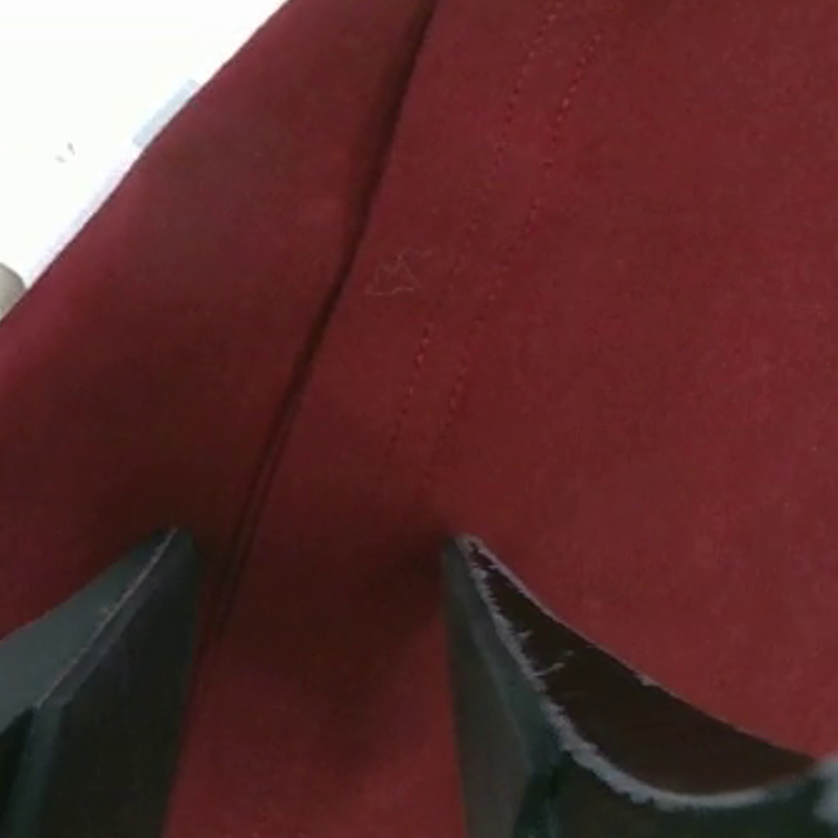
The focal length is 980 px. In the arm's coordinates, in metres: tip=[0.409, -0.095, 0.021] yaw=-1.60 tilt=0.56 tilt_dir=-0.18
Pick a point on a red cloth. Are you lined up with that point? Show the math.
Red cloth: at (666, 226)
Going straight down, the gripper lands at: (315, 551)
Error right in the picture ≈ 0.051 m
Error up in the picture ≈ 0.048 m
Picture right, in the arm's axes = (cos(yaw), sin(yaw)) = (cos(-1.60), sin(-1.60)) = (-0.029, -1.000)
Picture up, in the arm's axes = (-sin(yaw), cos(yaw)) = (1.000, -0.029)
Move = error right × picture right + error up × picture up = 0.051 × (-0.029, -1.000) + 0.048 × (1.000, -0.029) = (0.047, -0.052) m
Target = tip + move = (0.409, -0.095) + (0.047, -0.052) = (0.456, -0.147) m
Distance to move = √(0.047² + (-0.052)²) = 0.070 m
Lined up (within 0.02 m)? 0.070 ≥ 0.02, so no
